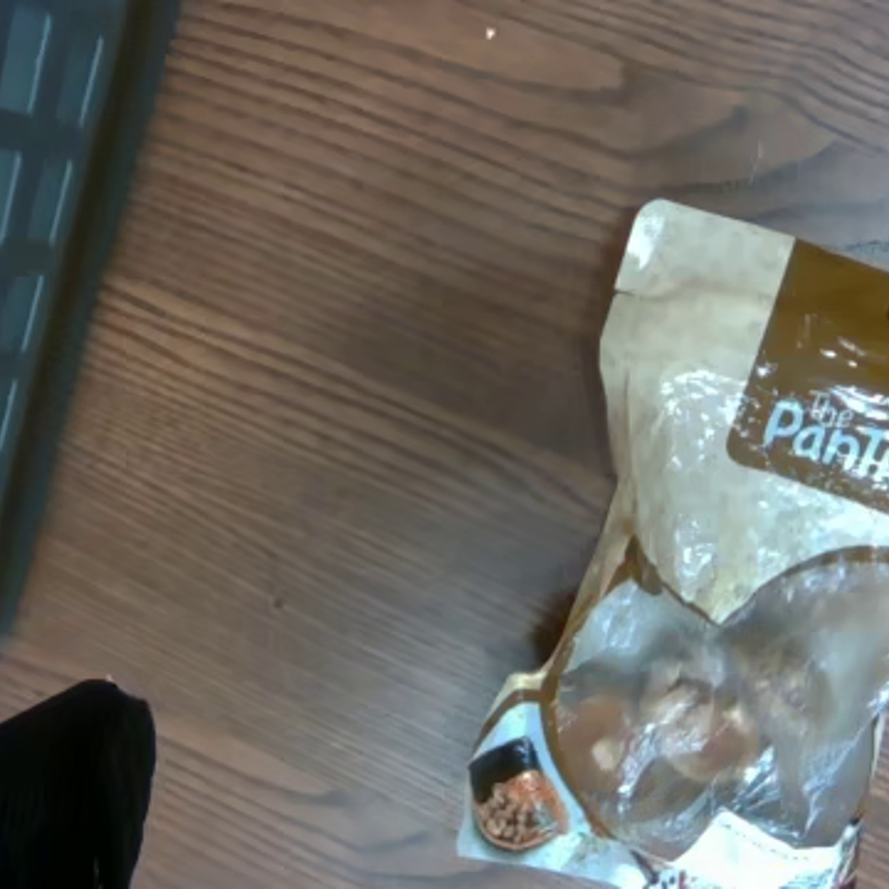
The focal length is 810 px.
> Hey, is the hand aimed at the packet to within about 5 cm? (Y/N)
N
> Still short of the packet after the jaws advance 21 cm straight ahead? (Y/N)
N
